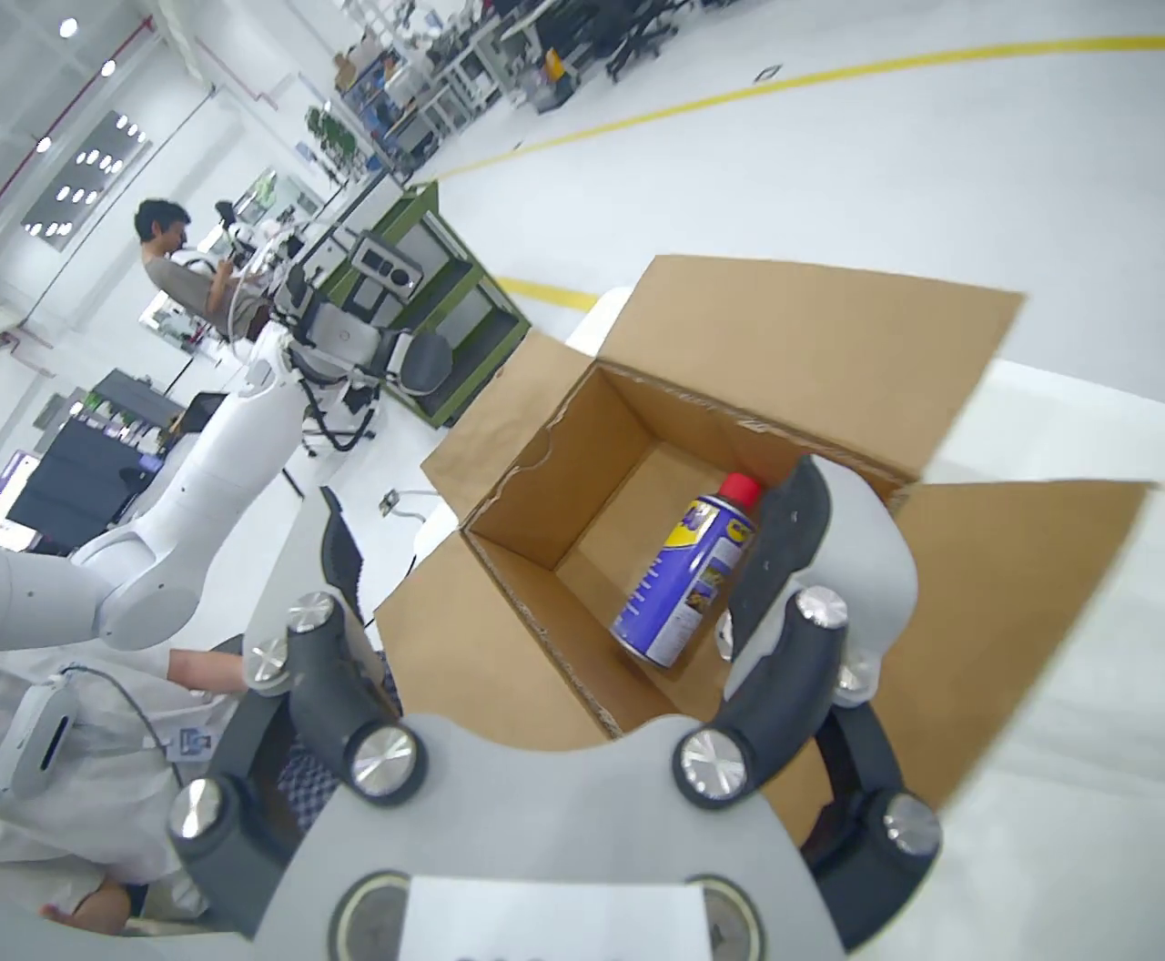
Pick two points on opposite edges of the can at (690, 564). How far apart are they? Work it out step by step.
True size ~ 6.0 cm
Opposite edges: (663, 547), (720, 583)
Apparent size = sqrt((720 - 663)**2 + (583 - 547)**2) = 67 px
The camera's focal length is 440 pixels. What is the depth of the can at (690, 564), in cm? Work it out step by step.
Distance = focal length * true size / apparent size = 440 * 6.0 / 67 = 39.4 cm
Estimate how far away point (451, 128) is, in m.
4.827
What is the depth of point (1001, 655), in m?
0.131
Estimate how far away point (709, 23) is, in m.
2.989
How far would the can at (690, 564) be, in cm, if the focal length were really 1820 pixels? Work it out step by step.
Distance = focal length * true size / apparent size = 1820 * 6.0 / 67 = 163.0 cm
